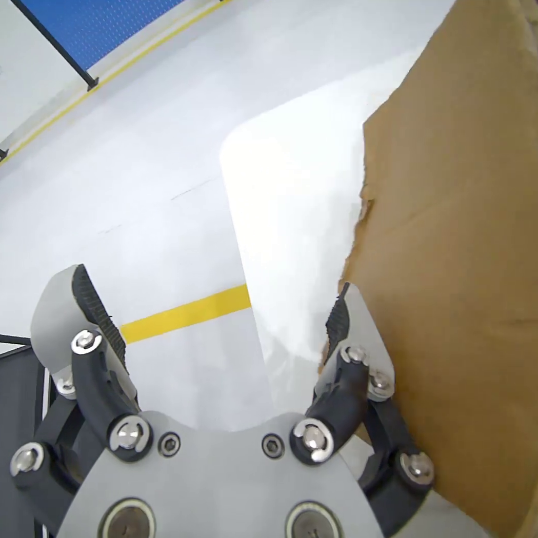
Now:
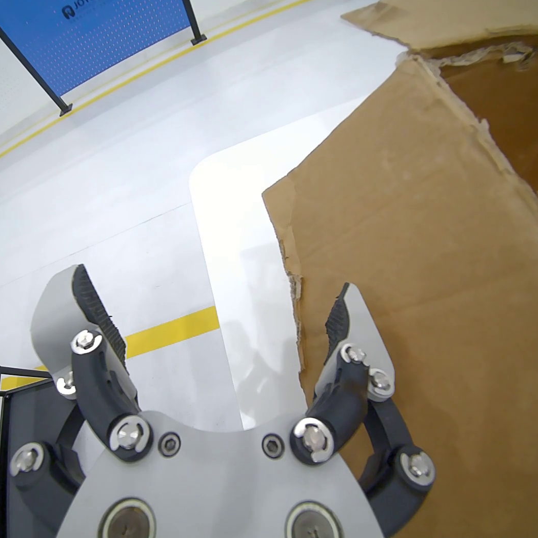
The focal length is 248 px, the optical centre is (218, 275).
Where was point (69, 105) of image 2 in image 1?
[95, 79]
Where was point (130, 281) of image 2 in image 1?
[161, 259]
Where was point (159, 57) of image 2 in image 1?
[184, 19]
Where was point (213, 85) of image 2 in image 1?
[243, 44]
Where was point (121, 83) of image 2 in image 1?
[146, 51]
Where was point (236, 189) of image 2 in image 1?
[272, 162]
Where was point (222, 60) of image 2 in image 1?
[252, 15]
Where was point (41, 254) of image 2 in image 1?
[76, 233]
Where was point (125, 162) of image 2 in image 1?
[153, 136]
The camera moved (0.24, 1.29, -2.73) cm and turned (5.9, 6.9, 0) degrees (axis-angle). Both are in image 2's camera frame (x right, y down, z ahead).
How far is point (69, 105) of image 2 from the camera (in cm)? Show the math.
In image 1: (95, 79)
Lens distortion: too large to triangulate
Depth by eye ≈ 227.1 cm
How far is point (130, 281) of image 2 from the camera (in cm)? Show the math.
In image 1: (161, 259)
Lens distortion: small
With the camera's turn undone = (161, 259) rotated by (-5.9, -6.9, 0) degrees = (129, 284)
Shift in y = 284 - 281 = 3 px, too small to triangulate
Depth by eye ≈ 119.8 cm
